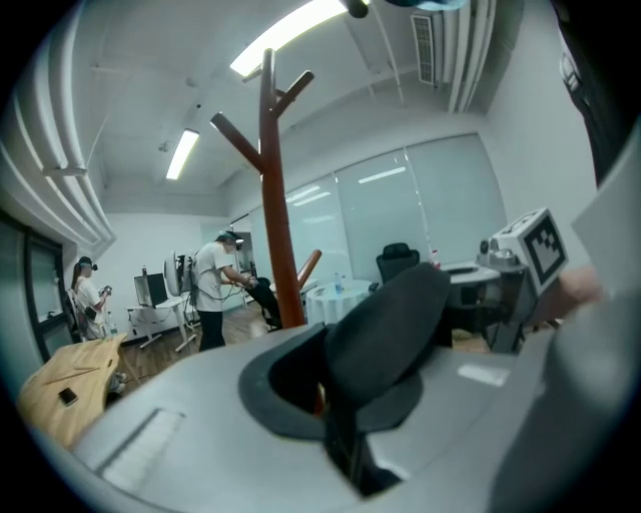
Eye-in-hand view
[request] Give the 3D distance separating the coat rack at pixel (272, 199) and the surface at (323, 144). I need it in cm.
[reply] Approximately 285.1 cm.
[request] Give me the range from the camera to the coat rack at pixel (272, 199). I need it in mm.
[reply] Approximately 189 mm.
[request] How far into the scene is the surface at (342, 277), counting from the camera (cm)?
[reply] Approximately 170.6 cm.
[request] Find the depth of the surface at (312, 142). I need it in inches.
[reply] Approximately 96.0 in.
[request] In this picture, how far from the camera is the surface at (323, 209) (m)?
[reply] Approximately 2.475 m.
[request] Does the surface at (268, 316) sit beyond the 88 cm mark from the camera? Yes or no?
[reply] Yes.
